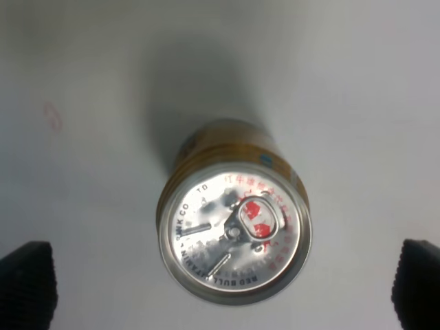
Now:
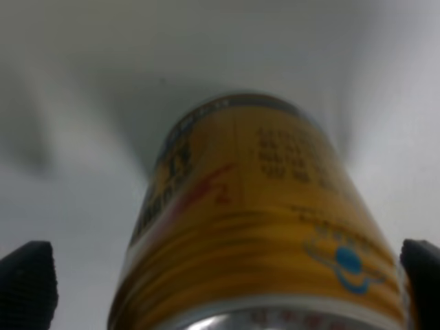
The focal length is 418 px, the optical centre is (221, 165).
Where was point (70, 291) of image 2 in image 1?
[113, 260]
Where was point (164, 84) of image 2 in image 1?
[179, 118]
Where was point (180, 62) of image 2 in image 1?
[189, 105]
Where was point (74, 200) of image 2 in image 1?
[122, 192]
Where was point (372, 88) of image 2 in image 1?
[297, 119]
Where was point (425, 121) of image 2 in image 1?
[330, 138]
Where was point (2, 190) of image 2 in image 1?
[78, 186]
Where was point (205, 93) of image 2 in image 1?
[203, 123]
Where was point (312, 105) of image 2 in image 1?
[264, 129]
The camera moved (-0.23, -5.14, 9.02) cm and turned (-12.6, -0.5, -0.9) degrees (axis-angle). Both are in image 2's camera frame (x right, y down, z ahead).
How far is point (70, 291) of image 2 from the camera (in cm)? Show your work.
Same point in image 1: (113, 260)
Lens distortion: small
With the camera's turn undone = (113, 260) rotated by (12.6, 0.5, 0.9) degrees = (119, 165)
Disparity in y = 165 - 291 = -126 px
Pixels from centre = 165 - 165 = 0 px
Depth = (focal length * move down - pixels from centre * move ahead) / disparity = (418 * (-5.14) - 0 * 9.02) / (-126) = (-2148.52 - 0) / (-126) = -2148.52 / (-126) = 17.1 cm
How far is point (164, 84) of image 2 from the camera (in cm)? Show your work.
Same point in image 1: (179, 118)
Lens distortion: small
With the camera's turn undone = (179, 118) rotated by (12.6, 0.5, 0.9) degrees = (182, 20)
Disparity in y = 20 - 84 = -64 px
Pixels from centre = 20 - 165 = -145 px
Depth = (focal length * move down - pixels from centre * move ahead) / disparity = (418 * (-5.14) - (-145) * 9.02) / (-64) = (-2148.52 - (-1307.9)) / (-64) = -840.62 / (-64) = 13.1 cm
